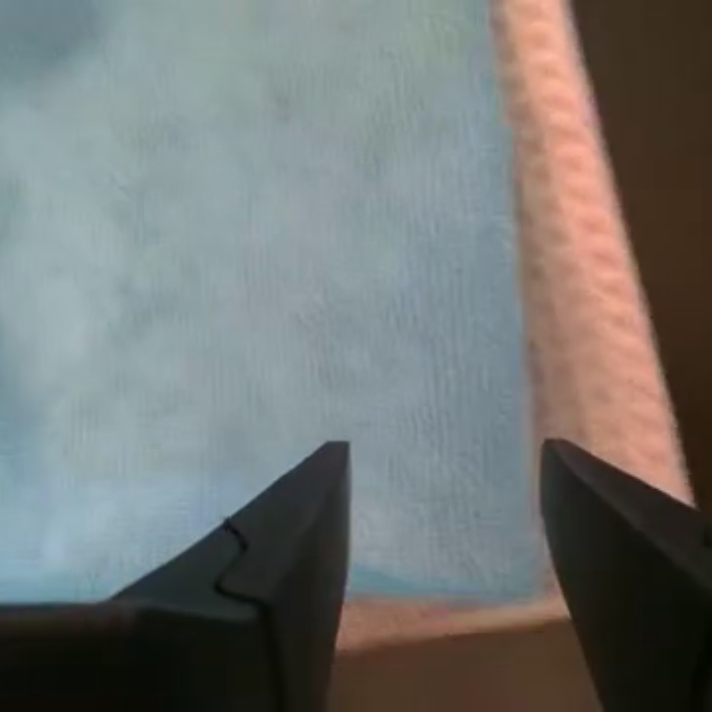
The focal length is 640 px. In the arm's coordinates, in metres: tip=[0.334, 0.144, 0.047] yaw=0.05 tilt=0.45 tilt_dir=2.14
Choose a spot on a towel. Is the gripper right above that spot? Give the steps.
Towel: pixel (216, 169)
Spot straight below the gripper: (473, 453)
Gap right in the picture ≈ -0.059 m
Gap up in the picture ≈ 0.067 m
Picture right, in the arm's axes = (cos(yaw), sin(yaw)) = (cos(0.05), sin(0.05)) = (0.999, 0.050)
Picture up, in the arm's axes = (-sin(yaw), cos(yaw)) = (-0.050, 0.999)
Move = gap right · picture right + gap up · picture up = -0.059 · (0.999, 0.050) + 0.067 · (-0.050, 0.999) = (-0.062, 0.064) m
New position = tip + move = (0.334, 0.144) + (-0.062, 0.064) = (0.272, 0.208) m
Length of the move = √((-0.062)² + 0.064²) = 0.089 m
Lined up (within 0.02 m)? 0.089 ≥ 0.02, so no
